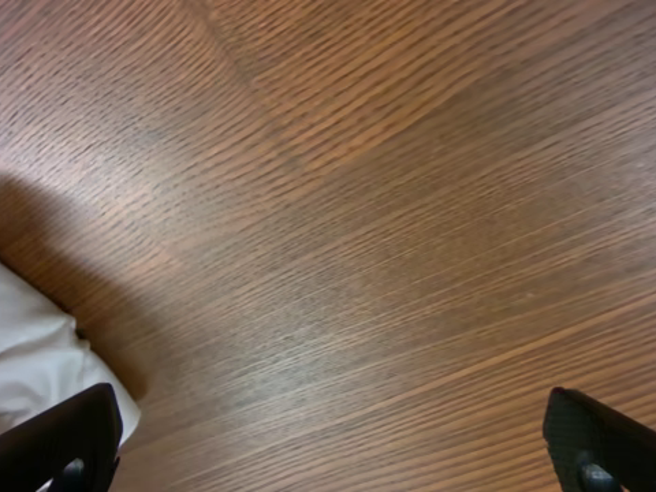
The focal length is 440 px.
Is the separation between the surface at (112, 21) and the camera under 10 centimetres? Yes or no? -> No.
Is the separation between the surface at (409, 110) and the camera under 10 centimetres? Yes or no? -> No.
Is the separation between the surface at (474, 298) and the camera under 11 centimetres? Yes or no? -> No.
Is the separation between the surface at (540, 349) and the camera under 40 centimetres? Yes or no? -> Yes.
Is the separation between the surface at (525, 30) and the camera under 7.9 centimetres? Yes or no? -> No.
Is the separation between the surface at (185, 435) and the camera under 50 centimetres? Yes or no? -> Yes.
